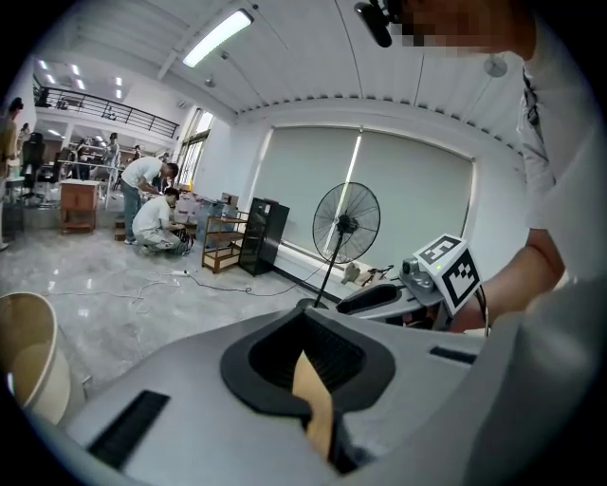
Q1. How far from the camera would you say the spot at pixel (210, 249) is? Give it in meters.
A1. Depth: 2.216 meters.

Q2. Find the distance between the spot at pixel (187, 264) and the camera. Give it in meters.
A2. Its depth is about 1.573 meters.

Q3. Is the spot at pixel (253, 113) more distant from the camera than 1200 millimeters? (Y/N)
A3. Y

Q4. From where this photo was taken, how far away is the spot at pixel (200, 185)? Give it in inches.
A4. Around 127.3 inches.

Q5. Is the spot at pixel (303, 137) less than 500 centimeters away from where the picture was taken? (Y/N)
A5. Y

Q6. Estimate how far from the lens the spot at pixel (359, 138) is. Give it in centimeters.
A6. The camera is 182.9 centimeters from the spot at pixel (359, 138).

